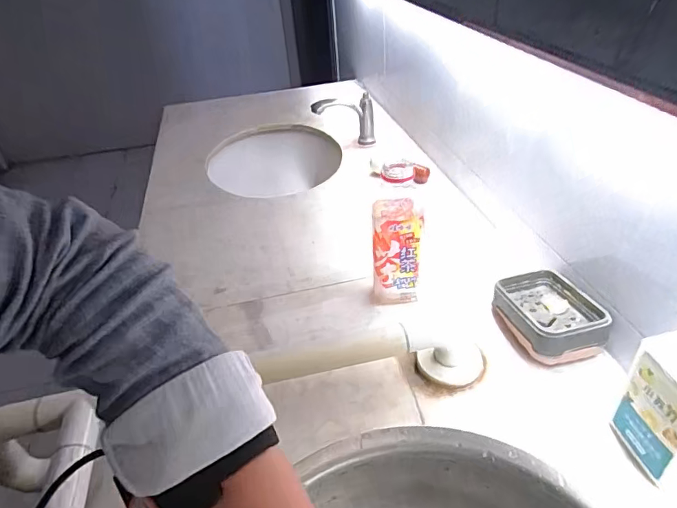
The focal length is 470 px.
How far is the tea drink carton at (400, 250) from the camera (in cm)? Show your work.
Opposite edges: (397, 198), (398, 302)
Real span ≈ 13.9 cm
Span in pixels = √((398 − 397)² + (302 − 198)²) = 104 px
Distance from the camera = focal length × real span ÷ span in pixels = 470 × 13.9 ÷ 104 = 62.8 cm
